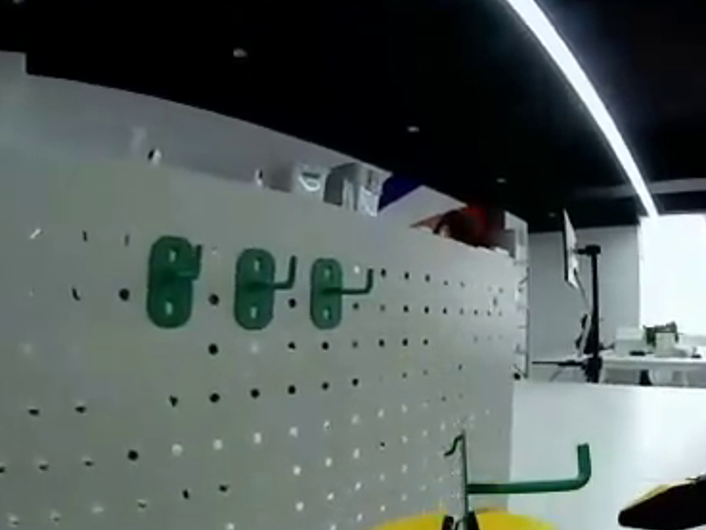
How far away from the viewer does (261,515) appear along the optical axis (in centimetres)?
20.7

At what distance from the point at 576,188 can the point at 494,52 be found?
8.506 feet

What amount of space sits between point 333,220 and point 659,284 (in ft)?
17.931

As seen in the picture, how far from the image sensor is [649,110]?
2698 millimetres

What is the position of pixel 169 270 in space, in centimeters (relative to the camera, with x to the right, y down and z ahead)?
(-9.5, 0.0, 19.4)

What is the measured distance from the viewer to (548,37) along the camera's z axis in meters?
1.792

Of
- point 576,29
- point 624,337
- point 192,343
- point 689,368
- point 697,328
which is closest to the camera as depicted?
point 192,343

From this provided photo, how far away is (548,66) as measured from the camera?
2519 millimetres

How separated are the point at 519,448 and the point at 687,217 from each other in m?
5.163

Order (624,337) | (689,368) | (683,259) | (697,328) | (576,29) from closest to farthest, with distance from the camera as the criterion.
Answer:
(576,29)
(689,368)
(624,337)
(697,328)
(683,259)

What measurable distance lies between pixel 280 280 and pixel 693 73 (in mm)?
3481

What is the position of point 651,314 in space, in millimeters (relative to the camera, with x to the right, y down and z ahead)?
(3748, 537, 4099)

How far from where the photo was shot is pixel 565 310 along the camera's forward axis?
4703mm

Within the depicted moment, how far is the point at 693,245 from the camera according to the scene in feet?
12.670

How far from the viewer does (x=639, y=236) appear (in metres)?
4.415

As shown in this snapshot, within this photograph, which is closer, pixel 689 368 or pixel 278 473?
pixel 278 473

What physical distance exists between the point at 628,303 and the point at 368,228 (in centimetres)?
538.3

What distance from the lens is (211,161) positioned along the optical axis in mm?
2678

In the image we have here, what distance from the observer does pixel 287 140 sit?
3166 mm

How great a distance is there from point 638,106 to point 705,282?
107.62 inches

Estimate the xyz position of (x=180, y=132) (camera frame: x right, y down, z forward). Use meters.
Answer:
(-1.224, -0.922, 2.527)

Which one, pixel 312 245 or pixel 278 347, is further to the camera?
pixel 312 245
